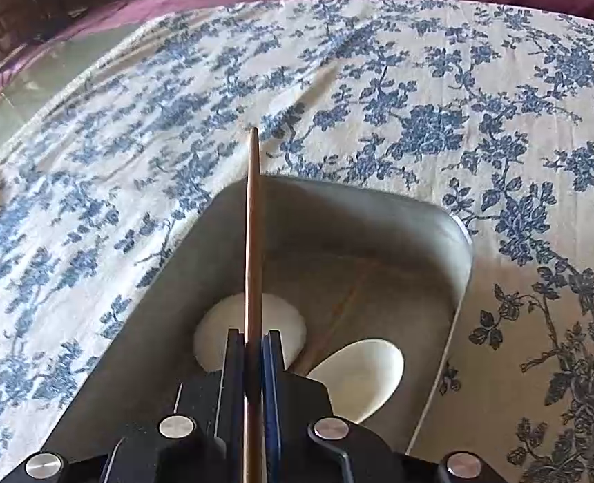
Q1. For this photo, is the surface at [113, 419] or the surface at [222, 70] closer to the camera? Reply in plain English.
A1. The closer one is the surface at [113, 419].

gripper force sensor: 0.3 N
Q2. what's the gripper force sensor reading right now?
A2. the gripper force sensor reads 0.3 N.

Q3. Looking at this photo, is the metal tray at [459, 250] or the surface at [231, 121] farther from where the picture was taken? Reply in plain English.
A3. The surface at [231, 121] is farther.

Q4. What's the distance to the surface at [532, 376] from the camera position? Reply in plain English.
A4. It's 6.6 inches away.

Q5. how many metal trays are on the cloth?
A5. just one

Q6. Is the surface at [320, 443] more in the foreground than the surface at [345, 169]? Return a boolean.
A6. true

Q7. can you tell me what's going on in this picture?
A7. a black gripper is holding a thin wooden stick over a grey metal tray with white spoon-like pieces in it, all on a blue and white floral cloth.

